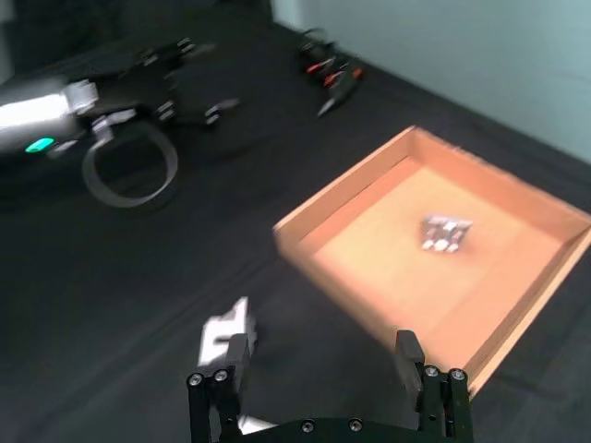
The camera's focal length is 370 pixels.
Point to the box. Not visible? Then just say 'not visible'.
Answer:
(346, 181)
How far away from the viewer does the spot at (385, 281) sit? No need to be exact.
Answer:
329 mm.
From the camera, how far is the spot at (149, 137)? No need to be exact.
Answer:
485 mm.
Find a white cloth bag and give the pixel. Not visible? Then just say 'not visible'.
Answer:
not visible
